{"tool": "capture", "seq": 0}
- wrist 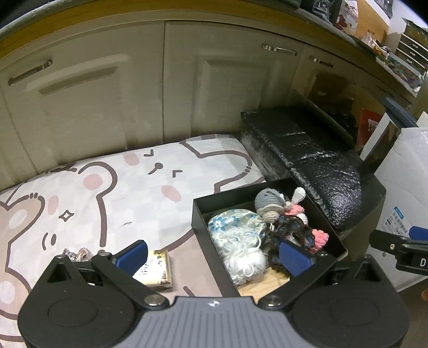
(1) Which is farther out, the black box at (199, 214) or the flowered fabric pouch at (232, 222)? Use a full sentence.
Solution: Of the black box at (199, 214) and the flowered fabric pouch at (232, 222), the one farther from the camera is the flowered fabric pouch.
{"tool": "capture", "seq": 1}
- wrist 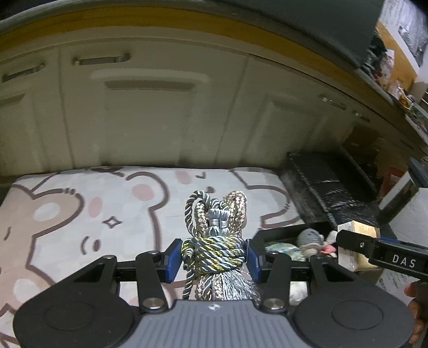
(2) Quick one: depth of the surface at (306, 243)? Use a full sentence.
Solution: The picture puts the surface at (306, 243) at a depth of 347 millimetres.
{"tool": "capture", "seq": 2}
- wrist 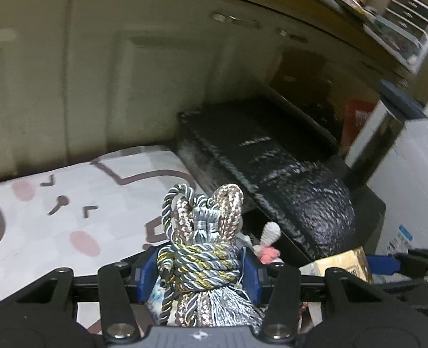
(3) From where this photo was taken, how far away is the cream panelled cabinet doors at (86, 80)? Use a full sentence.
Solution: The camera sees the cream panelled cabinet doors at (86, 80) at a depth of 330 millimetres.
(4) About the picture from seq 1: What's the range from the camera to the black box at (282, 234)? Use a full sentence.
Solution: From where the picture was taken, the black box at (282, 234) is about 359 millimetres away.
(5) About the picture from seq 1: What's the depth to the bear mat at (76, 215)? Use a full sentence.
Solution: The range from the camera to the bear mat at (76, 215) is 323 millimetres.
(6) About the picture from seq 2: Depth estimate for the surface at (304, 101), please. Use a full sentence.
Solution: The scene depth at the surface at (304, 101) is 685 millimetres.
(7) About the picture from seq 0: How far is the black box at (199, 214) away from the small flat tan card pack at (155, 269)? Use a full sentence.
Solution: The black box at (199, 214) and the small flat tan card pack at (155, 269) sit about 99 millimetres from each other.
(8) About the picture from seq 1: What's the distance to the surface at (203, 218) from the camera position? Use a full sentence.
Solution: The camera is separated from the surface at (203, 218) by 146 millimetres.
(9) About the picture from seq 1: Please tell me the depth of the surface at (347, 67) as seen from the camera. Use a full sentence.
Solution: The z-distance from the camera to the surface at (347, 67) is 353 millimetres.
